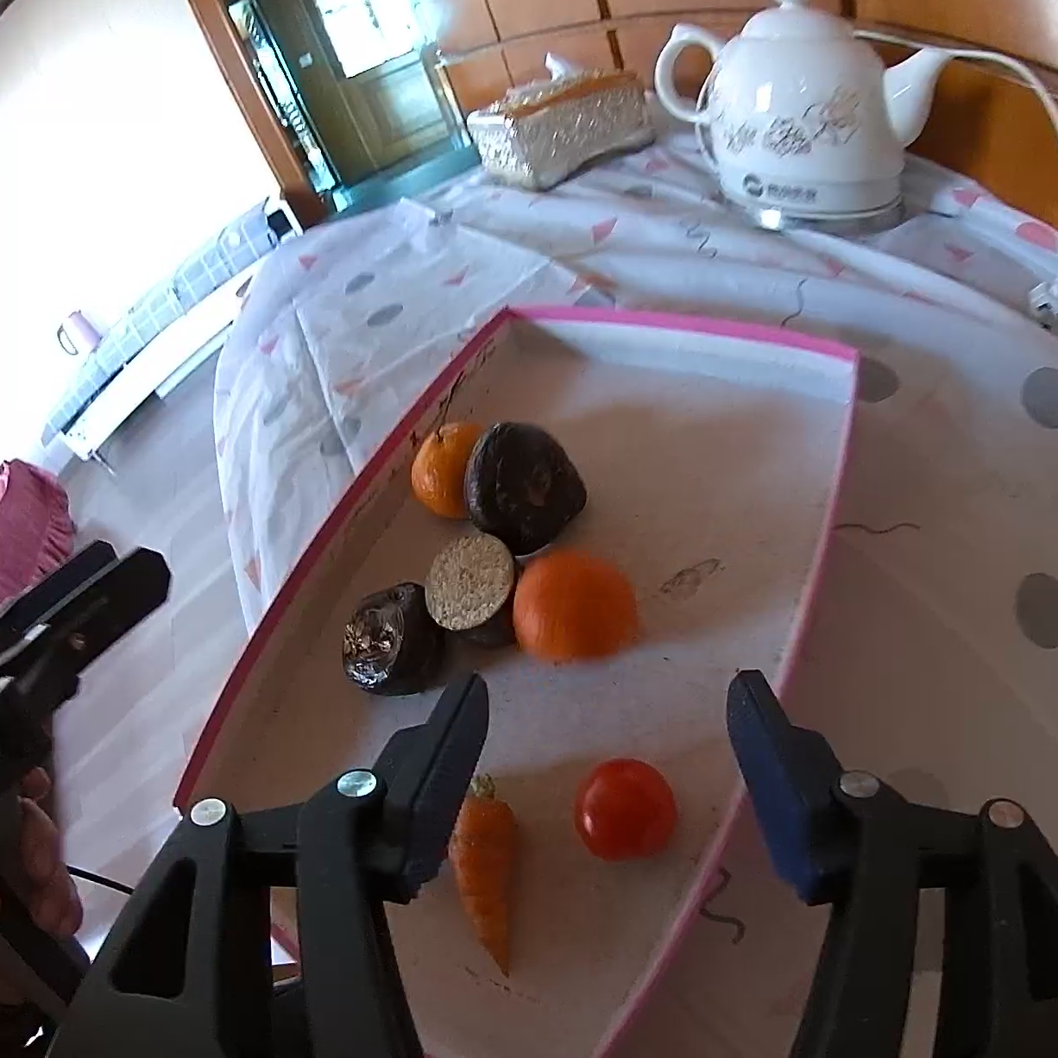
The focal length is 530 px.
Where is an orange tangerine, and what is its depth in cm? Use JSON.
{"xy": [576, 606], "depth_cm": 15.9}
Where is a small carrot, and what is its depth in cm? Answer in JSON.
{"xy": [485, 865], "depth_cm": 13.4}
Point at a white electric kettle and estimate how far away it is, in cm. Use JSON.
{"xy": [800, 110], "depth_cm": 24.2}
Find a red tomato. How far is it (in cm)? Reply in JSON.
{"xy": [625, 809], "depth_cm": 13.1}
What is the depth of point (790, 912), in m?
0.125
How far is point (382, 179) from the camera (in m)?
2.892
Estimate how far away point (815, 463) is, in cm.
20.5
